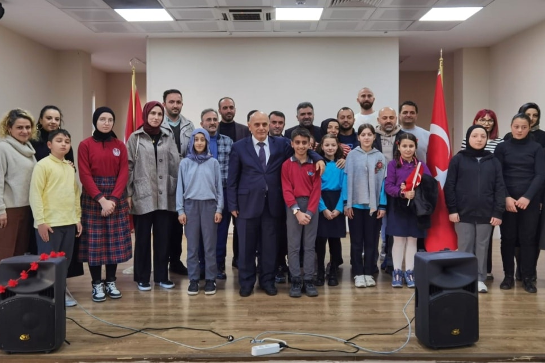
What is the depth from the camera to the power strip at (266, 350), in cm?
293.8
